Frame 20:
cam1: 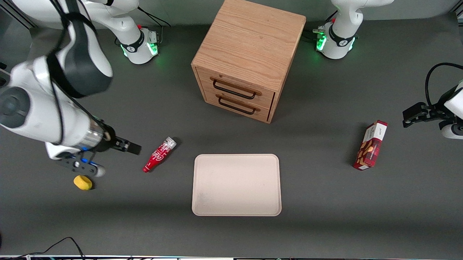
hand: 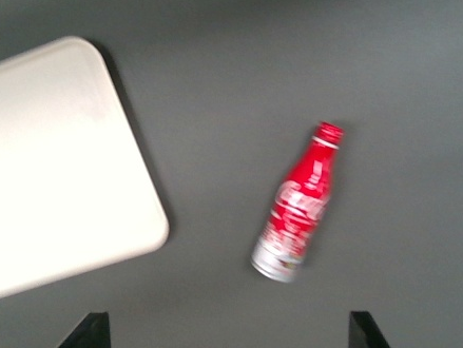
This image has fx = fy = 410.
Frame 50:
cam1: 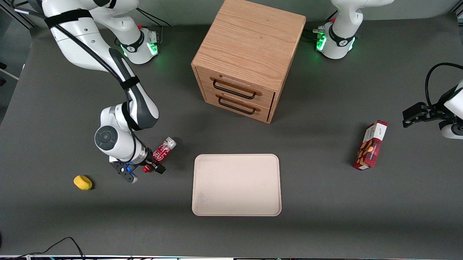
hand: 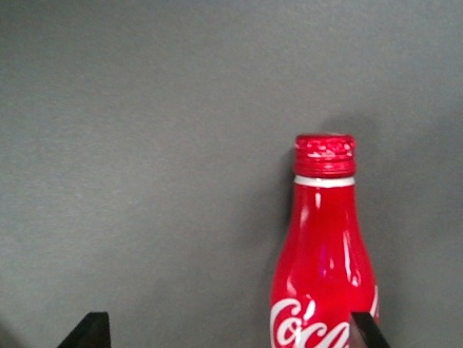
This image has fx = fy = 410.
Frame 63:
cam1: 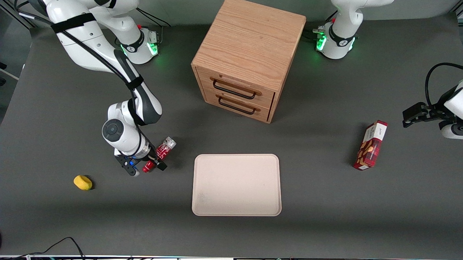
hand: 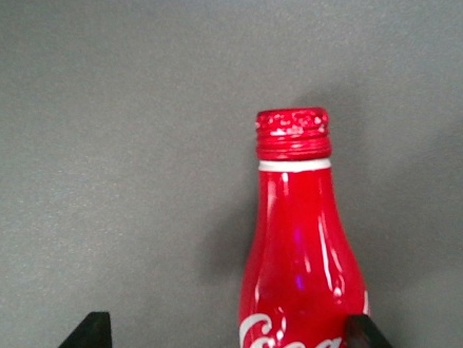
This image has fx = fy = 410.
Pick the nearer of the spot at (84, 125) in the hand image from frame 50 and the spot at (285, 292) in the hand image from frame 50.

The spot at (285, 292) in the hand image from frame 50

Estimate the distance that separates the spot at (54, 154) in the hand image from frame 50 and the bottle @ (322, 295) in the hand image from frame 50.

6.3 inches

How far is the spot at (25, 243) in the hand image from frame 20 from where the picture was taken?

21.2 inches

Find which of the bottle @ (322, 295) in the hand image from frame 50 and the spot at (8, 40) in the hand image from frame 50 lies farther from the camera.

The spot at (8, 40) in the hand image from frame 50

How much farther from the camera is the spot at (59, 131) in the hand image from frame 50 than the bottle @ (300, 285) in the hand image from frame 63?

3.2 inches

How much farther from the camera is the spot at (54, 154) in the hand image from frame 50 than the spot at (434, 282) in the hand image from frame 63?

1.9 inches

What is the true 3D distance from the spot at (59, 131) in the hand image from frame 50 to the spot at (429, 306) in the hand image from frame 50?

8.9 inches

